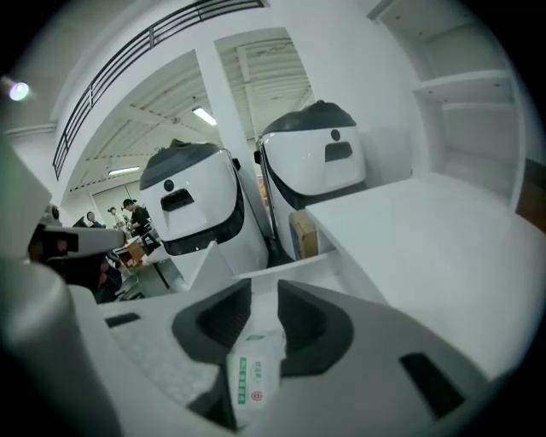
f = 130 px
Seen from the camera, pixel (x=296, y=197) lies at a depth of 607 mm.
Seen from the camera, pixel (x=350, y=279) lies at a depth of 266 mm.
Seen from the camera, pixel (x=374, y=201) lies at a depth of 207 mm.
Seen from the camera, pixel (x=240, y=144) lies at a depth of 1096 mm.
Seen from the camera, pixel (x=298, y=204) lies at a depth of 615 mm.
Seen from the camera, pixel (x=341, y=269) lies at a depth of 302 mm.
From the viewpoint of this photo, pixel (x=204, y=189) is 534 mm away.
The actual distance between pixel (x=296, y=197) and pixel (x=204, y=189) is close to 428 mm.
